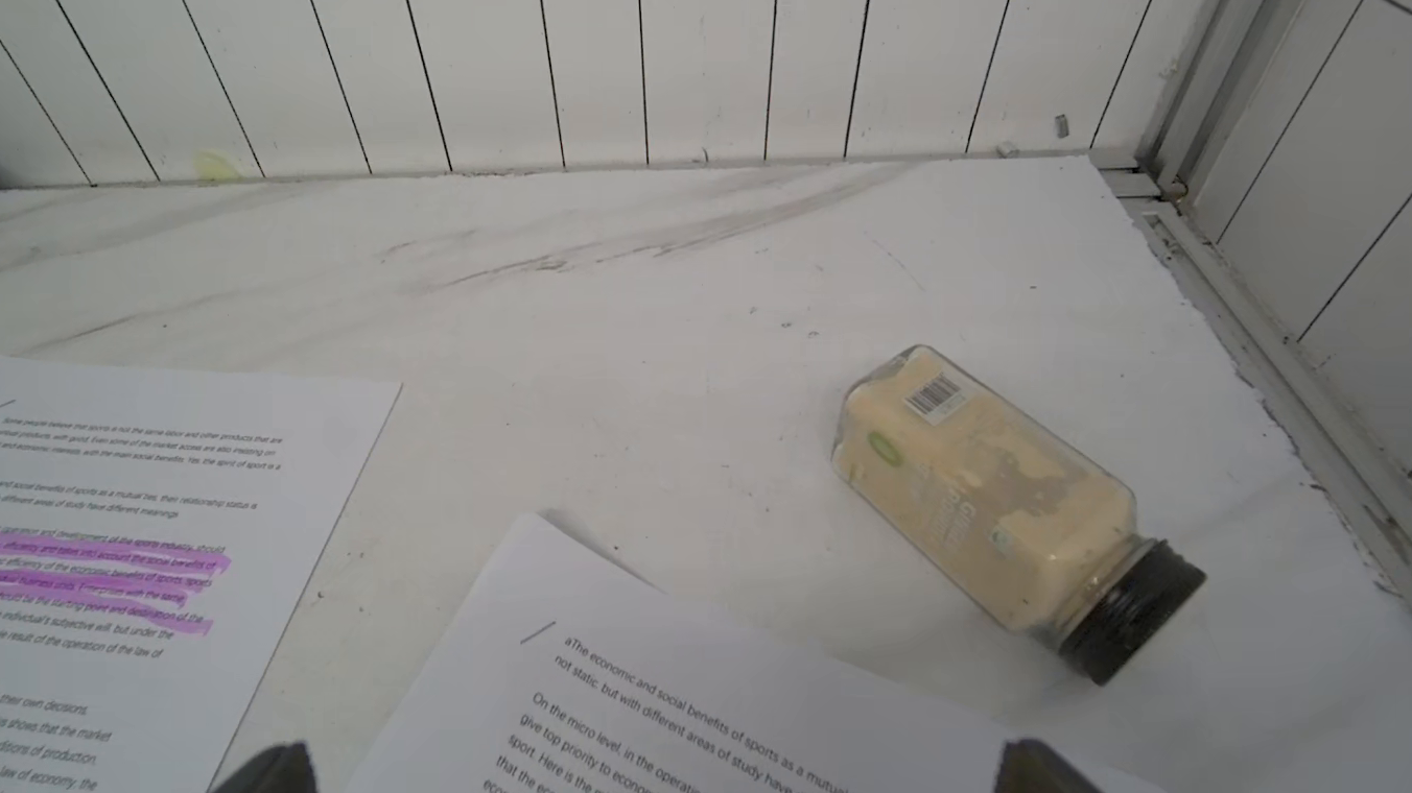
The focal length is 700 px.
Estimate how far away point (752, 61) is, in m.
0.418
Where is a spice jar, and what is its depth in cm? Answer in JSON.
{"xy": [1015, 508], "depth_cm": 20.6}
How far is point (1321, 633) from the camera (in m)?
0.217
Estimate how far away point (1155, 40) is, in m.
0.399
